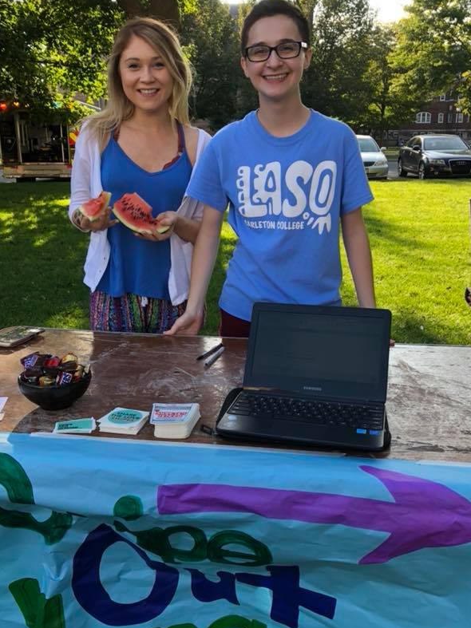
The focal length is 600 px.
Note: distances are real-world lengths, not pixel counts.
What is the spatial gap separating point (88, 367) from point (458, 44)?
40.5 metres

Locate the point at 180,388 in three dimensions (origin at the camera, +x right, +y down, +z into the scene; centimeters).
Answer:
(-19, 26, 211)

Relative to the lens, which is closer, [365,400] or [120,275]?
[365,400]

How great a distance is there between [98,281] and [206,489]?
4.71 ft

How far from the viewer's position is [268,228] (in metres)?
2.36

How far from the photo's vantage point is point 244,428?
1718mm

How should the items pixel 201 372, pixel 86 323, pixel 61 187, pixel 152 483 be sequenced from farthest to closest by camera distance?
1. pixel 61 187
2. pixel 86 323
3. pixel 201 372
4. pixel 152 483

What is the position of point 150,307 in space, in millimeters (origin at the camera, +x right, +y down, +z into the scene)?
(-412, -30, 2894)

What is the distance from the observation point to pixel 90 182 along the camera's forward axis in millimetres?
2804

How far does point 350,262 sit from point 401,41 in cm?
4149

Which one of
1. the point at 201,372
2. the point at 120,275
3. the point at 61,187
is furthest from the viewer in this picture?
the point at 61,187

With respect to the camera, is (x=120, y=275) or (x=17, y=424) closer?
(x=17, y=424)

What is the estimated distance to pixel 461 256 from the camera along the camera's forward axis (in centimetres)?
864

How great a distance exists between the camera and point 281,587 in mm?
1817

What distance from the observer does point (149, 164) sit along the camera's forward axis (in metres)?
2.81

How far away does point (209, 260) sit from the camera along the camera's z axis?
2575mm

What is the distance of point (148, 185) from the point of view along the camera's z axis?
278 centimetres

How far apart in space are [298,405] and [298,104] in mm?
1214

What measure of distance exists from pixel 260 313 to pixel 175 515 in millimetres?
683

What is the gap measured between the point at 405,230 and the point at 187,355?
29.0 ft

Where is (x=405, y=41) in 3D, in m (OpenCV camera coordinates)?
(10.73, -17.26, 38.06)

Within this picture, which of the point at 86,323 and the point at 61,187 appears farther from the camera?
the point at 61,187

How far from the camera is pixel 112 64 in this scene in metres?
2.76
